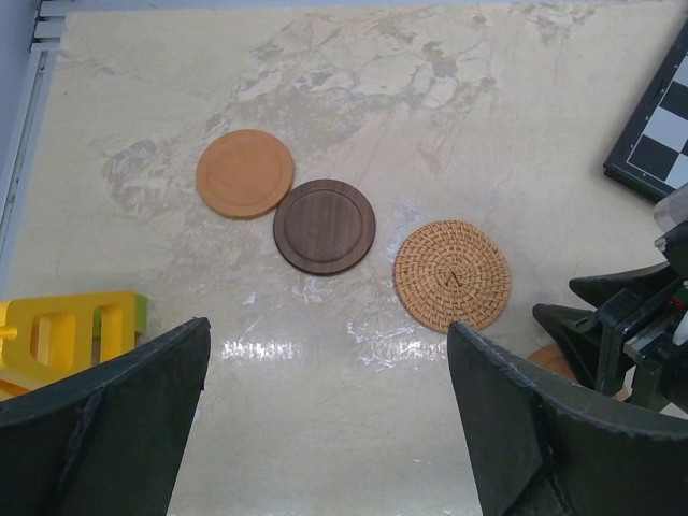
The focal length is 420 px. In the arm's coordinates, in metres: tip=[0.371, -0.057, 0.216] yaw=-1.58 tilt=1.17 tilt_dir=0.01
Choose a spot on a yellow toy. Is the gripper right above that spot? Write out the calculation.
Yellow toy: pixel (46, 332)
Spot straight below the gripper: (345, 372)
Error right in the image ≈ -0.177 m
Error up in the image ≈ 0.015 m
Image right, in the arm's axes = (cos(yaw), sin(yaw)) = (cos(-1.58), sin(-1.58)) = (-0.009, -1.000)
Image up, in the arm's axes = (-sin(yaw), cos(yaw)) = (1.000, -0.009)
Move = error right * image right + error up * image up = -0.177 * (-0.009, -1.000) + 0.015 * (1.000, -0.009) = (0.017, 0.177) m
New position = tip + move = (0.371, -0.057) + (0.017, 0.177) = (0.388, 0.120) m
Length of the move = sqrt(0.017^2 + 0.177^2) = 0.178 m
Lined up (within 0.02 m)? 0.178 >= 0.02, so no
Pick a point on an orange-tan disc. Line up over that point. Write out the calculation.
Orange-tan disc: pixel (244, 172)
Spot straight below the gripper: (345, 372)
Error right in the image ≈ -0.093 m
Error up in the image ≈ 0.176 m
Image right, in the arm's axes = (cos(yaw), sin(yaw)) = (cos(-1.58), sin(-1.58)) = (-0.009, -1.000)
Image up, in the arm's axes = (-sin(yaw), cos(yaw)) = (1.000, -0.009)
Move = error right * image right + error up * image up = -0.093 * (-0.009, -1.000) + 0.176 * (1.000, -0.009) = (0.177, 0.091) m
New position = tip + move = (0.371, -0.057) + (0.177, 0.091) = (0.548, 0.034) m
Length of the move = sqrt(0.177^2 + 0.091^2) = 0.199 m
Lined up before the move (within 0.02 m)? 0.199 >= 0.02, so no
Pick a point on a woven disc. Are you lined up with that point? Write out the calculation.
Woven disc: pixel (453, 276)
Spot straight below the gripper: (345, 372)
Error right in the image ≈ 0.090 m
Error up in the image ≈ 0.078 m
Image right, in the arm's axes = (cos(yaw), sin(yaw)) = (cos(-1.58), sin(-1.58)) = (-0.009, -1.000)
Image up, in the arm's axes = (-sin(yaw), cos(yaw)) = (1.000, -0.009)
Move = error right * image right + error up * image up = 0.090 * (-0.009, -1.000) + 0.078 * (1.000, -0.009) = (0.077, -0.091) m
New position = tip + move = (0.371, -0.057) + (0.077, -0.091) = (0.448, -0.148) m
Length of the move = sqrt(0.077^2 + (-0.091)^2) = 0.119 m
Lined up (within 0.02 m)? 0.119 >= 0.02, so no
